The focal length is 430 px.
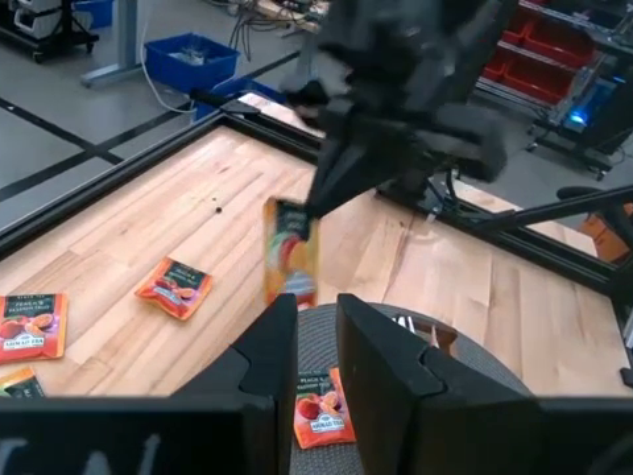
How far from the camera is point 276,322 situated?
8.6 centimetres

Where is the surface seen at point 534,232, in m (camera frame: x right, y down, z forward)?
(0.374, -0.008, 0.770)

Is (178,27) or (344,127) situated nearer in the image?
(344,127)

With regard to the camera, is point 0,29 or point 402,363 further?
point 0,29

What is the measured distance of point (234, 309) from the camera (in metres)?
0.473

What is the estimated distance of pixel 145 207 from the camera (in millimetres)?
557

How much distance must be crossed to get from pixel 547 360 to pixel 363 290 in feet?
0.818

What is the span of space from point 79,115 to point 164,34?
128.1 centimetres

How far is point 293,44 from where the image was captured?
422.6cm

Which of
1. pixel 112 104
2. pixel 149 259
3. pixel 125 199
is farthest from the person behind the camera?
pixel 112 104

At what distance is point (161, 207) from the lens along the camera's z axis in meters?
0.567

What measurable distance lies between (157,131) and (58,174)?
2.210ft

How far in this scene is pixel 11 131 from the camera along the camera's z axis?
1.959 m

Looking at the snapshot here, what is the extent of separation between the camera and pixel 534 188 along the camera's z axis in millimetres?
3157

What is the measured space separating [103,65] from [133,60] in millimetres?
215

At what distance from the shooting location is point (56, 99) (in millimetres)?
2301

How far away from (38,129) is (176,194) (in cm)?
194.2

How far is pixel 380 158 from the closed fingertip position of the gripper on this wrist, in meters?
0.218

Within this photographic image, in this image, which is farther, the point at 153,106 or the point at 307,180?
the point at 153,106

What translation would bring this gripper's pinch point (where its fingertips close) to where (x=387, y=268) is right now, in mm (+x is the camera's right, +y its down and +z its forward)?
(97, 23, 502)

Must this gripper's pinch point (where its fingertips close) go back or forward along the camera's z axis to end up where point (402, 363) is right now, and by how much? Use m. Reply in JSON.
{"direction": "back", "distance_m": 0.040}

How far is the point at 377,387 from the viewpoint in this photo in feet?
0.247

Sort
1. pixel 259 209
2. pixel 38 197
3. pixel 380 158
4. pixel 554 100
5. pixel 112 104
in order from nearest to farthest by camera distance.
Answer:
pixel 380 158, pixel 259 209, pixel 38 197, pixel 112 104, pixel 554 100

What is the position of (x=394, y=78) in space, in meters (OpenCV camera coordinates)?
(0.052, -0.106, 0.292)

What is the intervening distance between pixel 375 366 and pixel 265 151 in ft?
2.373

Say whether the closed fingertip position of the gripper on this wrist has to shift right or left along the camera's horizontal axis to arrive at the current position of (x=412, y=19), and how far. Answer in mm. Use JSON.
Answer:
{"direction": "right", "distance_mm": 57}

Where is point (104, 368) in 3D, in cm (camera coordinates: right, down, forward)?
(-19.5, 12.1, 37.4)
